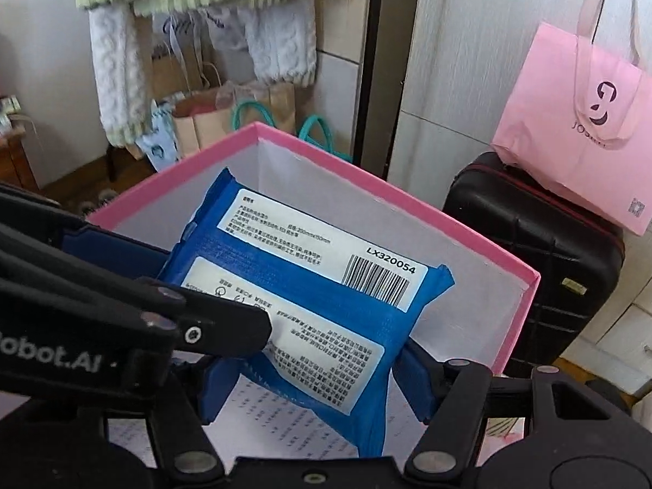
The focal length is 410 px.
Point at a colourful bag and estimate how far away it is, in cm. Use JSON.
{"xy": [598, 132], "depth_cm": 51.8}
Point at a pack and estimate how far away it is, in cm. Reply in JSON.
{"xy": [341, 299], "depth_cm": 14.0}
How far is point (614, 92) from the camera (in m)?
0.485
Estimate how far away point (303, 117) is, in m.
1.163
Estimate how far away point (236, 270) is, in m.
0.154
